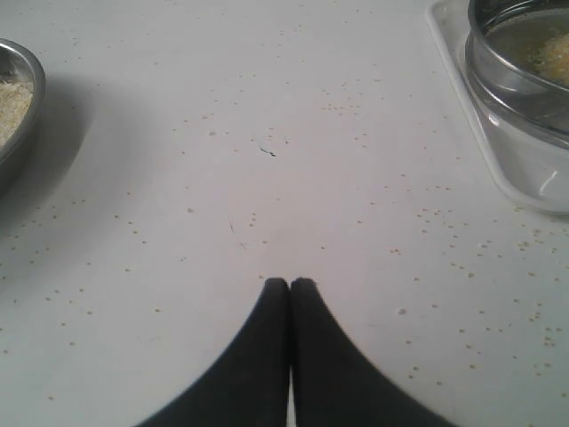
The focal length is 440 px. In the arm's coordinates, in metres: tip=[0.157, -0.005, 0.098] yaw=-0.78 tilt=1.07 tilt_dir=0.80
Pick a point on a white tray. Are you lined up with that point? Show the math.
White tray: at (528, 168)
Spot straight below the gripper: (292, 422)
Gap right in the image ~ 0.161 m
Gap up in the image ~ 0.153 m
Image right, in the arm's axes = (cos(yaw), sin(yaw)) = (cos(-0.78), sin(-0.78)) = (0.711, -0.703)
Image up, in the arm's axes = (-sin(yaw), cos(yaw)) = (0.703, 0.711)
Move = gap right * image right + gap up * image up = 0.161 * (0.711, -0.703) + 0.153 * (0.703, 0.711) = (0.222, -0.004) m
Target = tip + move = (0.157, -0.005) + (0.222, -0.004) = (0.379, -0.009) m
Length of the move = sqrt(0.222**2 + (-0.004)**2) = 0.222 m
Lined up (within 0.02 m)? 0.222 >= 0.02, so no
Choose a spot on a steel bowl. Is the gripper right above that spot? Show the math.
Steel bowl: at (20, 67)
Spot straight below the gripper: (292, 422)
Gap right in the image ~ -0.221 m
Gap up in the image ~ 0.263 m
Image right, in the arm's axes = (cos(yaw), sin(yaw)) = (cos(-0.78), sin(-0.78)) = (0.711, -0.703)
Image up, in the arm's axes = (-sin(yaw), cos(yaw)) = (0.703, 0.711)
Move = gap right * image right + gap up * image up = -0.221 * (0.711, -0.703) + 0.263 * (0.703, 0.711) = (0.028, 0.342) m
Target = tip + move = (0.157, -0.005) + (0.028, 0.342) = (0.185, 0.337) m
Length of the move = sqrt(0.028**2 + 0.342**2) = 0.343 m
Lined up (within 0.02 m)? 0.343 >= 0.02, so no
